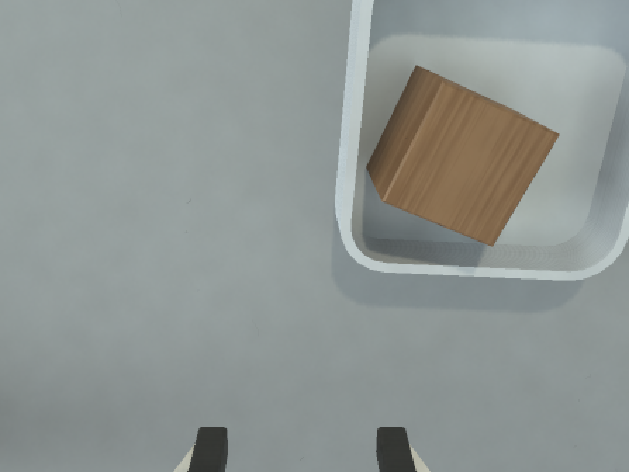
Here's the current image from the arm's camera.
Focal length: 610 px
In this picture, how far from the camera is the block near 458,156 in cm? Answer in a sentence.
Relative to the camera, the block near 458,156 sits at a depth of 23.7 cm.
is the tray near 531,63 further away than 10 cm from cam
yep
How far from the block near 458,156 is the tray near 531,63 in cm? Answer in a sentence.
The real-world distance between the tray near 531,63 and the block near 458,156 is approximately 7.4 cm.
